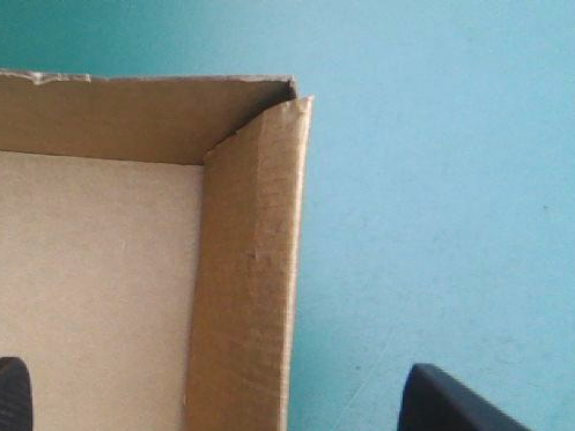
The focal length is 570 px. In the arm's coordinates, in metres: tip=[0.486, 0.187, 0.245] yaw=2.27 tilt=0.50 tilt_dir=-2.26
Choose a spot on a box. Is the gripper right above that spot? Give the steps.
Box: at (91, 228)
Spot straight below the gripper: (234, 370)
Error right in the picture ≈ -0.075 m
Error up in the picture ≈ 0.062 m
Picture right, in the arm's axes = (cos(yaw), sin(yaw)) = (cos(2.27), sin(2.27)) = (-0.644, 0.765)
Picture up, in the arm's axes = (-sin(yaw), cos(yaw)) = (-0.765, -0.644)
Move = error right × picture right + error up × picture up = -0.075 × (-0.644, 0.765) + 0.062 × (-0.765, -0.644) = (0.001, -0.097) m
Target = tip + move = (0.486, 0.187) + (0.001, -0.097) = (0.487, 0.090) m
Distance to move = √(0.001² + (-0.097)²) = 0.097 m
Lined up (within 0.02 m)? 0.097 ≥ 0.02, so no
